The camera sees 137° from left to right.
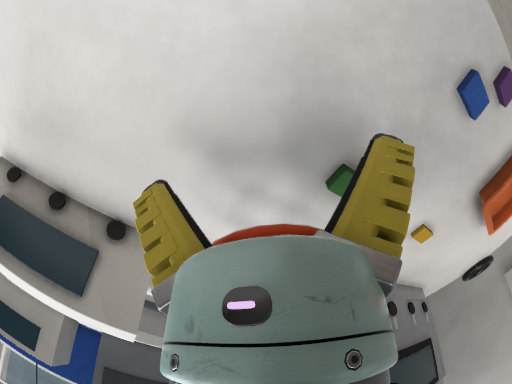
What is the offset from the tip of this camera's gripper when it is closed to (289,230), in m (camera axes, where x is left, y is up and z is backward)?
(-0.012, -0.031, -0.004)

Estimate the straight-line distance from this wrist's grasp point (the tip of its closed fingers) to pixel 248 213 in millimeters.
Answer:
143

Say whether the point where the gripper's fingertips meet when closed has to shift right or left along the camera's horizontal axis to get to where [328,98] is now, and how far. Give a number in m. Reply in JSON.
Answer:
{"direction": "right", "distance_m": 0.053}

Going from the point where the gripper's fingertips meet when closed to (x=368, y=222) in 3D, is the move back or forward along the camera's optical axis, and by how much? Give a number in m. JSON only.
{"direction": "back", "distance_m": 0.057}

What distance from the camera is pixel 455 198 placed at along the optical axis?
0.780 ft

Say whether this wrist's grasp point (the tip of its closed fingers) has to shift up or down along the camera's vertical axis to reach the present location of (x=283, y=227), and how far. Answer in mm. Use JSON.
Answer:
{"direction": "down", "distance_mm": 29}

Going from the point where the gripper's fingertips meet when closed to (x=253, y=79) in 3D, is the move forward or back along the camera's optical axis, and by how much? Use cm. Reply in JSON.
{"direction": "forward", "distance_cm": 3.3}

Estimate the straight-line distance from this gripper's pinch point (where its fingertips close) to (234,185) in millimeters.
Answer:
112

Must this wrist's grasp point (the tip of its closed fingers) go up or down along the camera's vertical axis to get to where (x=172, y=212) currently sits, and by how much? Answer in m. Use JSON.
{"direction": "down", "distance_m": 0.017}

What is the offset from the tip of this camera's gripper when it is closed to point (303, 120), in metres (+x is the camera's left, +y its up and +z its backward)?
(-0.034, 0.053, -0.057)

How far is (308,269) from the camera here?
40 mm

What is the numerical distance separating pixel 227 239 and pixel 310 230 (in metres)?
0.05

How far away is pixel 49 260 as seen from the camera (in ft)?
0.56

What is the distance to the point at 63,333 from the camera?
2.224 ft

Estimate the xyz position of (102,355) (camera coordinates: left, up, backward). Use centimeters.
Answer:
(81.2, -86.5, -68.8)

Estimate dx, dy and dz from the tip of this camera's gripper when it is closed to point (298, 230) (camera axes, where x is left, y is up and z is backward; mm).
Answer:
(-18, -31, -4)

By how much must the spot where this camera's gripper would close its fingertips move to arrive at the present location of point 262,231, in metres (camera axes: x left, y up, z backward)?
(0.003, -0.031, -0.005)

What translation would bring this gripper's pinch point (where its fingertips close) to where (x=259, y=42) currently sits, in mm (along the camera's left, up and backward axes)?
(5, 101, -13)
